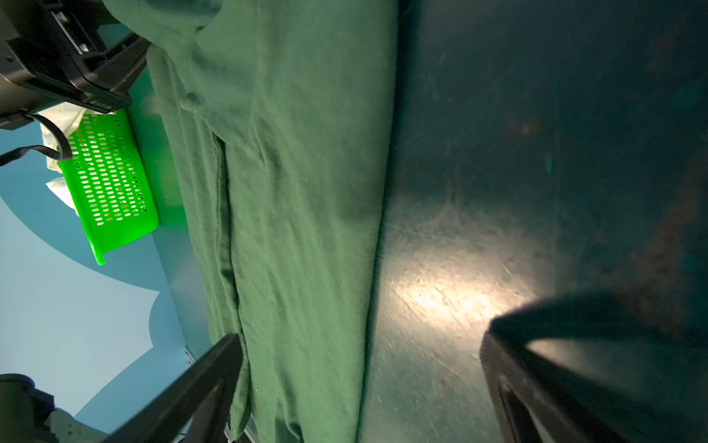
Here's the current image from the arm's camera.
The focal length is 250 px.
Up/down to aim the jaws at the green cloth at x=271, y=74 (camera frame): Up
the green cloth depth along approach from fingertips: 7.2 cm
left or right from the jaws to the green cloth: Left
